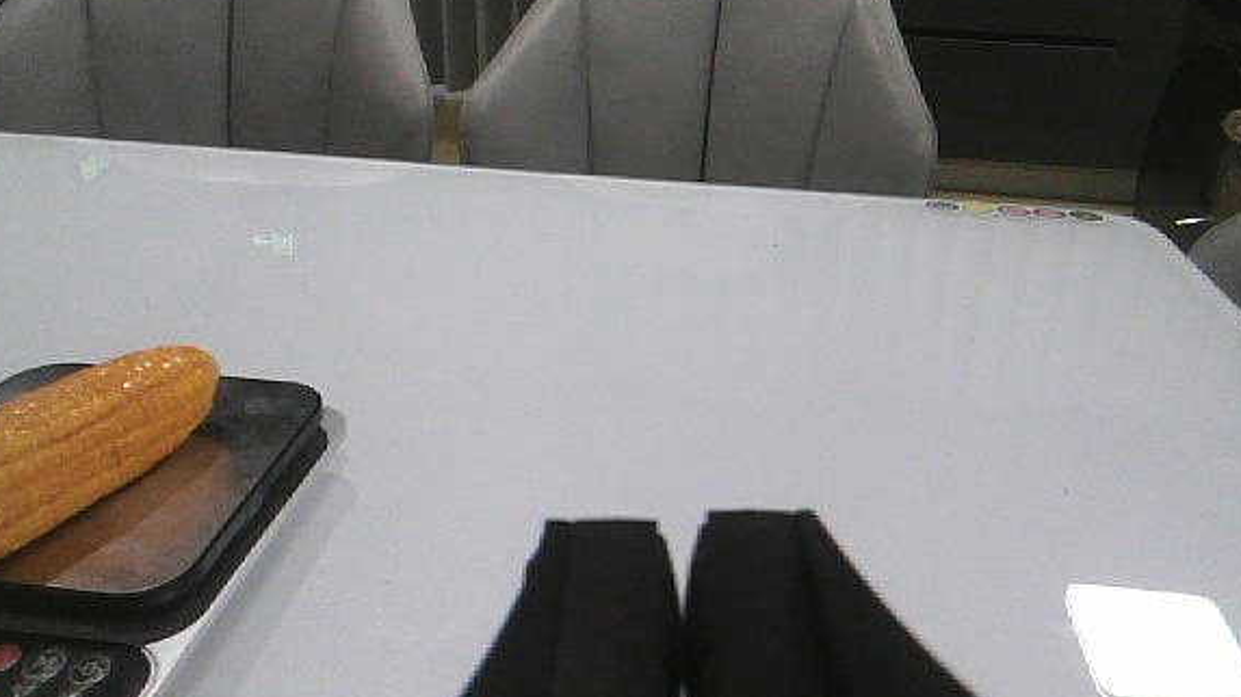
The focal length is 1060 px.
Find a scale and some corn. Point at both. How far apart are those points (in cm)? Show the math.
Scale: pixel (87, 617), depth ≈ 33.9 cm
Corn: pixel (79, 438), depth ≈ 36.0 cm
Offset in the image plane ≈ 5.6 cm
Depth offset = 36.0 - 33.9 = 2.1 cm
Distance = √(offset in the image plane² + depth offset²) = √(5.6² + 2.1²) = 6.0 cm
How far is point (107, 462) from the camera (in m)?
0.369
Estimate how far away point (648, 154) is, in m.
1.155
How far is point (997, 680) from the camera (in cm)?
37.3
